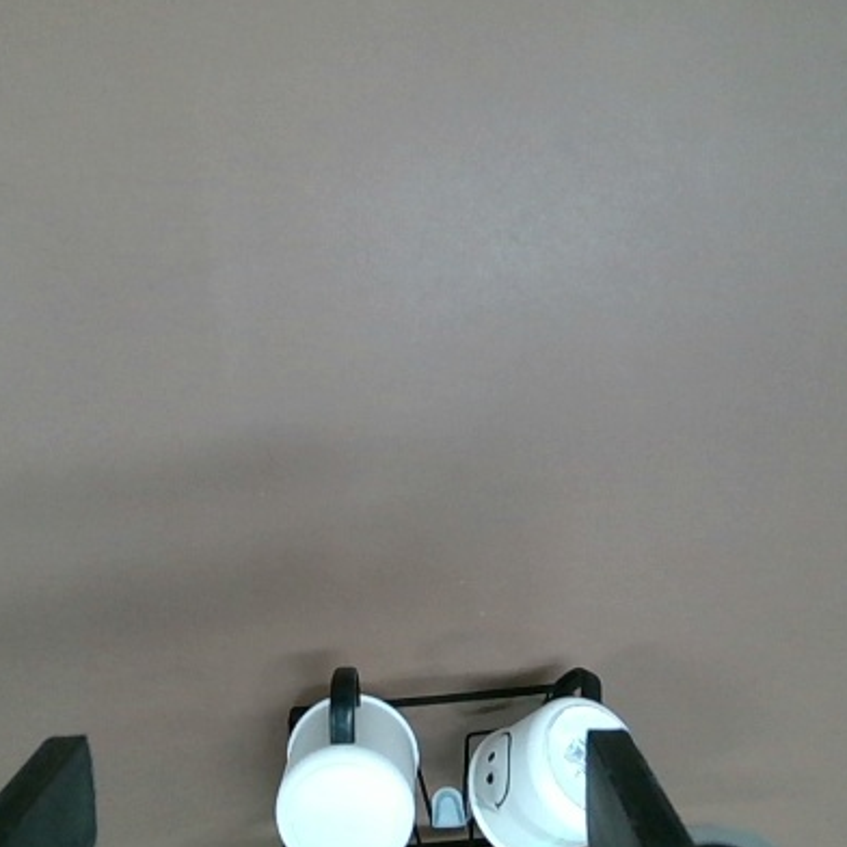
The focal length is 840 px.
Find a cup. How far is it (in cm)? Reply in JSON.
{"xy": [344, 800], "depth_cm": 50.7}
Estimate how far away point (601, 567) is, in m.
0.648
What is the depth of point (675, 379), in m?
0.626
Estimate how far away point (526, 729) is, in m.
0.541
